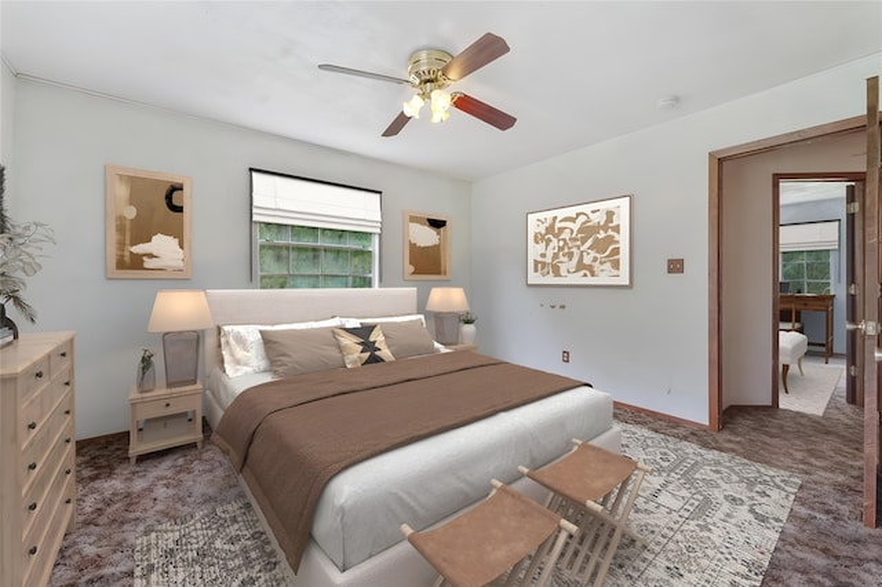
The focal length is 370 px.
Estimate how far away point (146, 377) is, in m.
2.60
